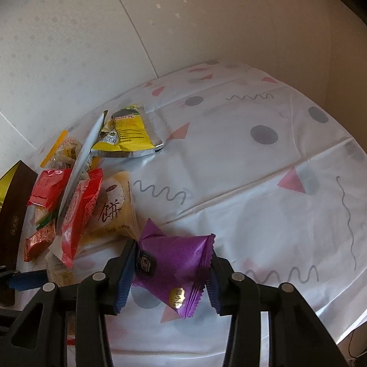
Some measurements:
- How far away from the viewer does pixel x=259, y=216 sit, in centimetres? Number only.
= 11.9
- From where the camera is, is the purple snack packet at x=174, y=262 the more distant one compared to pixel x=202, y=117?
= No.
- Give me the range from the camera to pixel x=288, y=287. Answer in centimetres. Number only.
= 6.5
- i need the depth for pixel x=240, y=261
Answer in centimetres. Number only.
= 10.5
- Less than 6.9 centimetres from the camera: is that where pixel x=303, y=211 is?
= No.
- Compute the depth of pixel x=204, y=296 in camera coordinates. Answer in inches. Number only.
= 3.8
